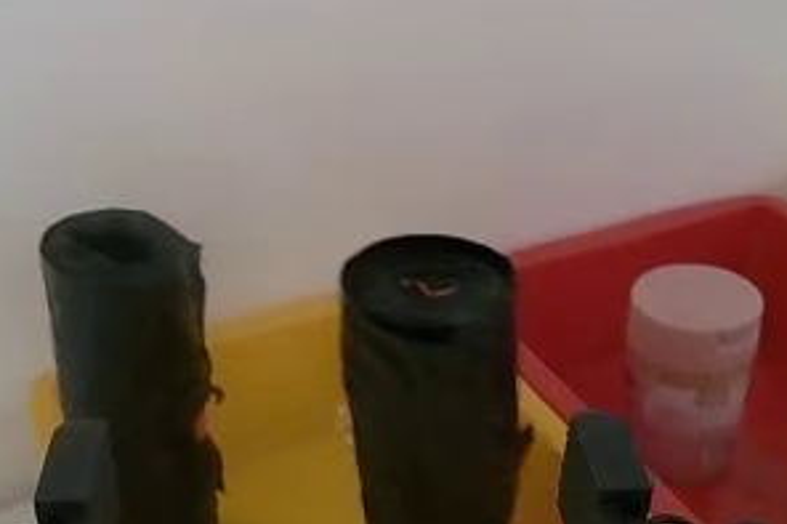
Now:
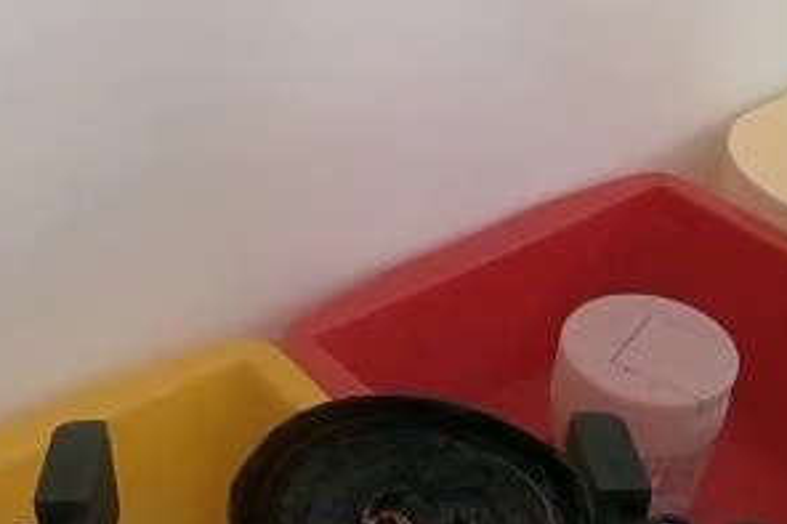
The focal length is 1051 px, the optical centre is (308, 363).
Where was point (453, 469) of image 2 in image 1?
[454, 265]
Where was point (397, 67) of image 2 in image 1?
[534, 98]
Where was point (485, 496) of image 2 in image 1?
[466, 275]
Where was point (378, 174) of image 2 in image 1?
[519, 173]
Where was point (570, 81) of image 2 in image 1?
[681, 116]
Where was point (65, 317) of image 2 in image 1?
[292, 247]
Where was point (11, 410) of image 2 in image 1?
[253, 306]
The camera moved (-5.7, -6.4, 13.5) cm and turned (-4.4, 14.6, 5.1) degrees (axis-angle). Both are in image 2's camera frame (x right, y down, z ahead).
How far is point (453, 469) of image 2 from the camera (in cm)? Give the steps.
Same point in image 1: (454, 265)
Lens distortion: small
Corrected for the turn = (454, 265) rotated by (4.4, -14.6, -5.1) degrees = (172, 182)
Disparity in y = 182 - 469 = -287 px
Pixels from centre = 182 - 363 = -181 px
Depth = (focal length * move down - pixels from centre * move ahead) / disparity = (1051 * (-6.4) - (-181) * 13.5) / (-287) = (-6726.4 - (-2443.5)) / (-287) = -4282.9 / (-287) = 14.9 cm
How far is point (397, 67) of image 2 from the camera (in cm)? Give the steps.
Same point in image 1: (534, 98)
Lens distortion: small
Corrected for the turn = (534, 98) rotated by (4.4, -14.6, -5.1) degrees = (237, 9)
Disparity in x = 237 - 397 = -160 px
Pixels from centre = 237 - 308 = -71 px
Depth = (focal length * move right - pixels from centre * move ahead) / disparity = (1051 * (-5.7) - (-71) * 13.5) / (-160) = (-5990.7 - (-958.5)) / (-160) = -5032.2 / (-160) = 31.5 cm
